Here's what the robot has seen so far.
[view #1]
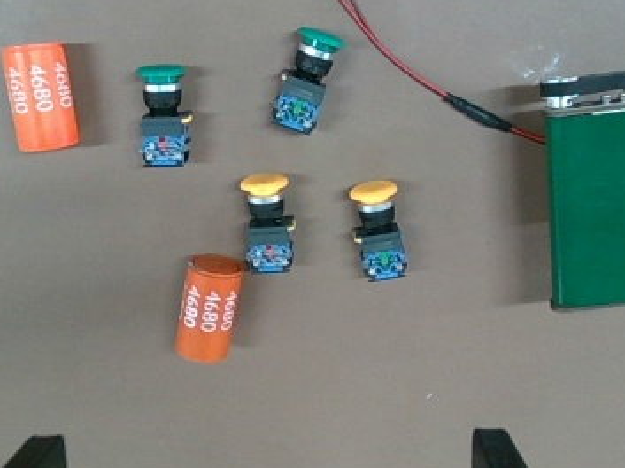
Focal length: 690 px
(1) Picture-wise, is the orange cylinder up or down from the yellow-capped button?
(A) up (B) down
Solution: A
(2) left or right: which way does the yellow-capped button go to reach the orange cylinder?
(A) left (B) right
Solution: A
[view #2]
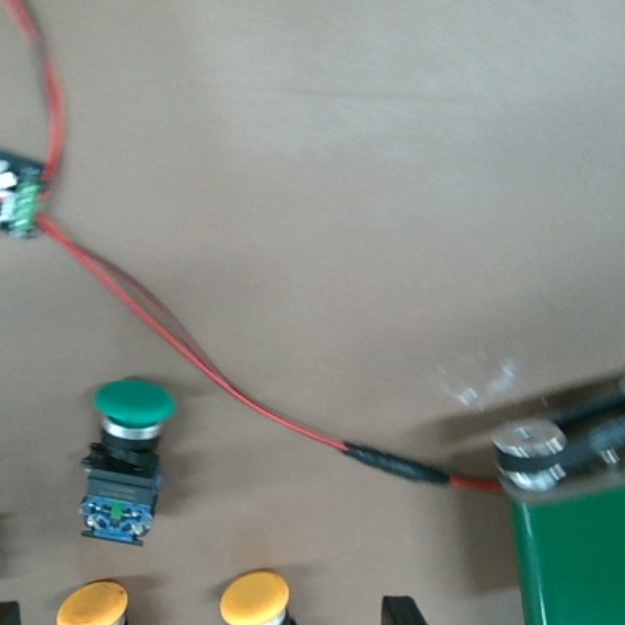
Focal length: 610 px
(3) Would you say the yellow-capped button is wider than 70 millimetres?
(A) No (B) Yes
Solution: A
